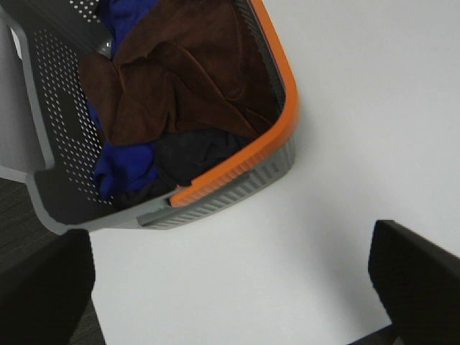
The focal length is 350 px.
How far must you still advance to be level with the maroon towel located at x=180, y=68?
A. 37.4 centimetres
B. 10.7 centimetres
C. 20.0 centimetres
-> A.
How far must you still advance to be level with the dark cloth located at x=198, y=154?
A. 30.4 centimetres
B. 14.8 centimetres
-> A.
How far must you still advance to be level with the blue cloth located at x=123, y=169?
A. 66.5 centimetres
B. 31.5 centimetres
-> B.
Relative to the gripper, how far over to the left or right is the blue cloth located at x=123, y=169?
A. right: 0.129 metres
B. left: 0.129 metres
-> B.
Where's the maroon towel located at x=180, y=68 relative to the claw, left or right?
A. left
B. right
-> A.
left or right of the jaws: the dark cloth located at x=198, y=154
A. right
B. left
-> B.
